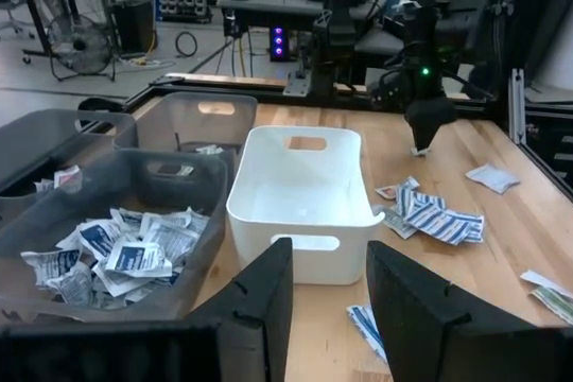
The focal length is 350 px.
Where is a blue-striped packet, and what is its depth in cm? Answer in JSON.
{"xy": [359, 312], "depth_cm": 28.5}
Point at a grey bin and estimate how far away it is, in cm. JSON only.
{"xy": [127, 180], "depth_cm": 37.7}
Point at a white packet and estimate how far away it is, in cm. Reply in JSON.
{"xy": [137, 260], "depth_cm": 27.6}
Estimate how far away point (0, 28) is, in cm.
390.7
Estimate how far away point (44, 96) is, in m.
2.841
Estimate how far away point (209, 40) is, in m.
3.807
